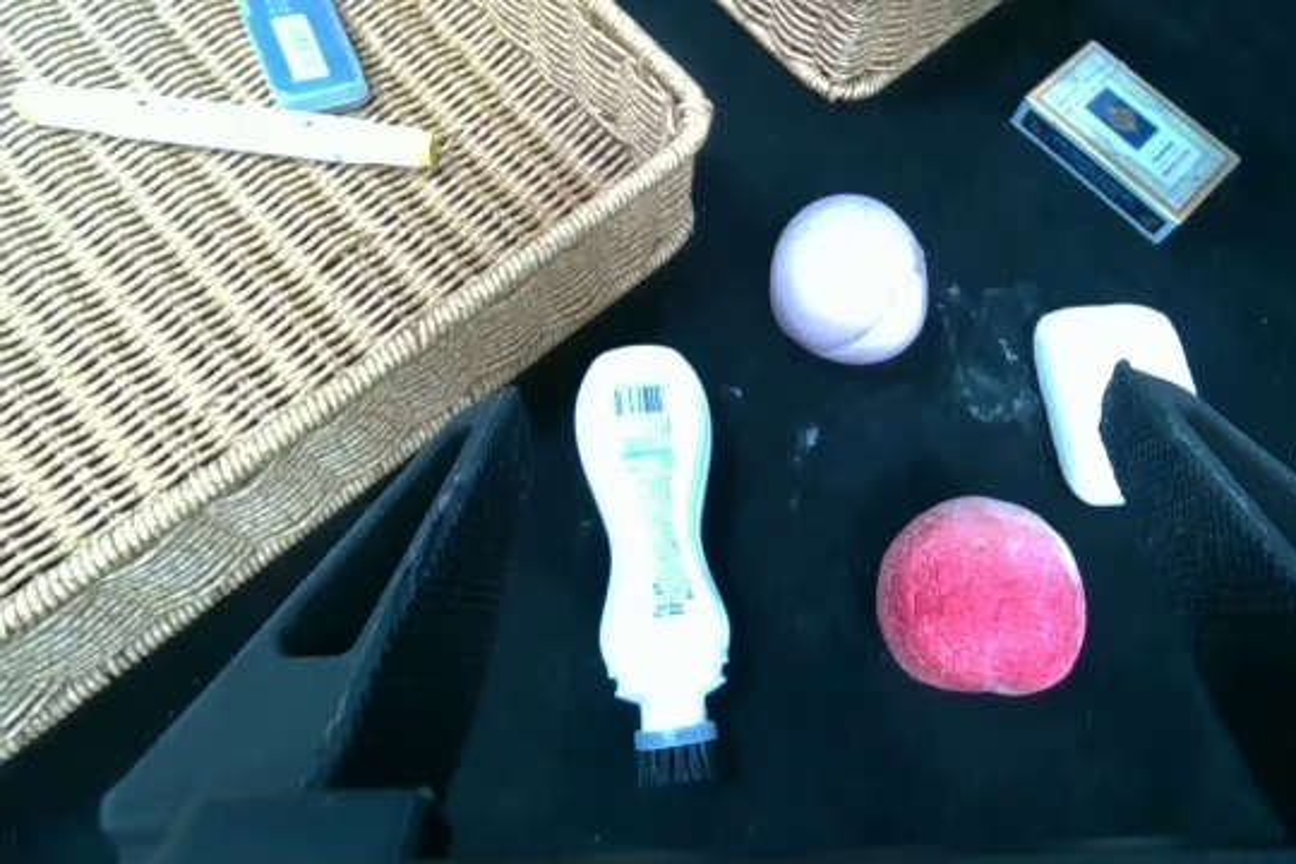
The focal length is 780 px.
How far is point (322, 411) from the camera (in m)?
0.227
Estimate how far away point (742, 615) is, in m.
0.288
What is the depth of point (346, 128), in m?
0.308
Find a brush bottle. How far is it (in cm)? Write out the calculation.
Position in the image: (654, 541)
Edges: (635, 346), (670, 747)
Span in the image = sqrt((670 - 635)**2 + (747 - 346)**2) = 403 px
True span ~ 13.7 cm
Depth = focal length * true span / span in the image = 780 * 13.7 / 403 = 26.5 cm
